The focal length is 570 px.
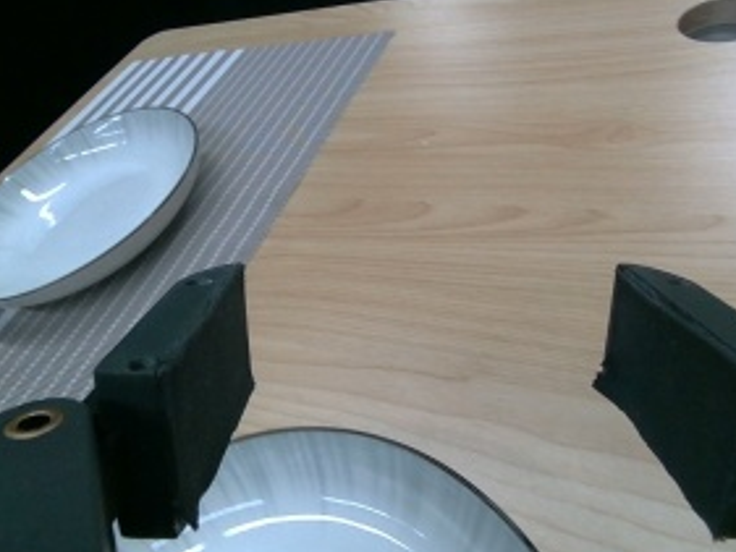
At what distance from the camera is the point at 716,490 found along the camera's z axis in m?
0.07

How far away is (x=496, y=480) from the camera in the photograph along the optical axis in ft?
0.65

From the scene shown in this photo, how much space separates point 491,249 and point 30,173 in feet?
1.15

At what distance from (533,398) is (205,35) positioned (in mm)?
507

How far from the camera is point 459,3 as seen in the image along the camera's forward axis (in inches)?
17.22

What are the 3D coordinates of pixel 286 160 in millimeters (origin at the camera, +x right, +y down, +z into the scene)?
(-52, -75, 369)

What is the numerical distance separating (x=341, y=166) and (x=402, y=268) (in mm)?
100

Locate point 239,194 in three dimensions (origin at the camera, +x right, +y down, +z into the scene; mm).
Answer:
(-81, -52, 362)

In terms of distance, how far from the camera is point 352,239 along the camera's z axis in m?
0.30

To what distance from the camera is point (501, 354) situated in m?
0.23

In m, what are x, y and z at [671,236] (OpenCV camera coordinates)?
(0.129, -0.017, 0.237)

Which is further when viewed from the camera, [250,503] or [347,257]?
[347,257]

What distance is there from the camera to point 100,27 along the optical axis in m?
1.08

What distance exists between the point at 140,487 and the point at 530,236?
0.22m

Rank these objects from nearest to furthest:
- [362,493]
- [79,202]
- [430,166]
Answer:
[362,493]
[430,166]
[79,202]

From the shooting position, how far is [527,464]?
198 millimetres

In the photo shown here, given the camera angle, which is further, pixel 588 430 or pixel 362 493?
pixel 588 430

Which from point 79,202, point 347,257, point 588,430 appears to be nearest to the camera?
point 588,430

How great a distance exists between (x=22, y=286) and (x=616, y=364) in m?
0.39

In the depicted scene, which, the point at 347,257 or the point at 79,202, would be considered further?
the point at 79,202

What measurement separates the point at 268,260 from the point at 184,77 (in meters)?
0.29

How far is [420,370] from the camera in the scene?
9.29 inches

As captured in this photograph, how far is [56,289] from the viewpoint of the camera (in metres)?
0.32
